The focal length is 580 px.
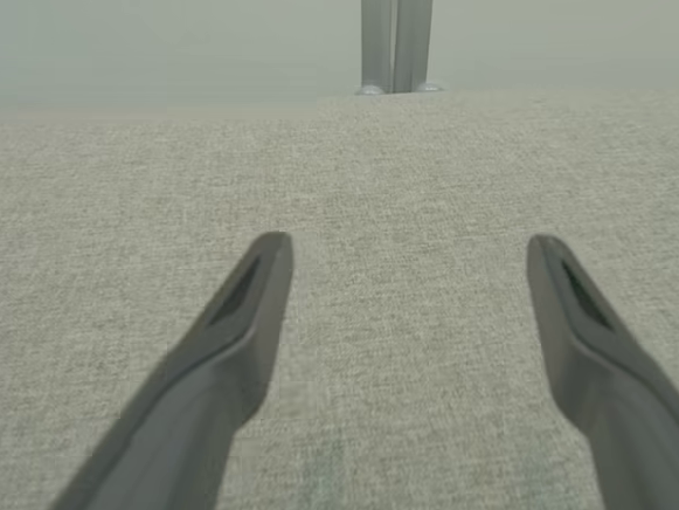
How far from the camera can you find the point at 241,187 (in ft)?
0.75

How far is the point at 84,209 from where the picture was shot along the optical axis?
0.716ft

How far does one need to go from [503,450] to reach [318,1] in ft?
1.73

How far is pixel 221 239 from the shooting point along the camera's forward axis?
0.661 ft

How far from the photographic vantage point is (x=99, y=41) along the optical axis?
561 millimetres

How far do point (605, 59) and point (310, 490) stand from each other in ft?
2.17

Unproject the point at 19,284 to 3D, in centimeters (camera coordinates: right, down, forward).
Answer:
(-10.0, 0.9, 18.7)

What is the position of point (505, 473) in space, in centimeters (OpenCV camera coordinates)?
(3.9, 5.1, 13.2)

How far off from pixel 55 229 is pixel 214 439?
6.29 inches

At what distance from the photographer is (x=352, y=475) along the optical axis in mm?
133

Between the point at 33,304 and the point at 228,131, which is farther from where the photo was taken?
the point at 228,131

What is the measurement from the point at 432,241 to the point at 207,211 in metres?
0.08

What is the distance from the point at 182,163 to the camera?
0.25m

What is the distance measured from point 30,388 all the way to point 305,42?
50.5cm

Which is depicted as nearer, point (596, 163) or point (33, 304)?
point (33, 304)

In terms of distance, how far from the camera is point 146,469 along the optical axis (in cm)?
6.6

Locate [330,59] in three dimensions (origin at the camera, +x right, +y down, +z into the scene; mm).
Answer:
(-10, -210, 603)

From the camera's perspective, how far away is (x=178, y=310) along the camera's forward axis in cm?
17.5

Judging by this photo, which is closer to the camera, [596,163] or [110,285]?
[110,285]

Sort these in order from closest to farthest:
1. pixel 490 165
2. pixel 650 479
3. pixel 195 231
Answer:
pixel 650 479
pixel 195 231
pixel 490 165

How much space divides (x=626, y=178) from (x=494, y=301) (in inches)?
4.04

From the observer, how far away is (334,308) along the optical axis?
0.17 m

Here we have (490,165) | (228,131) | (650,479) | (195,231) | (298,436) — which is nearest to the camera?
(650,479)
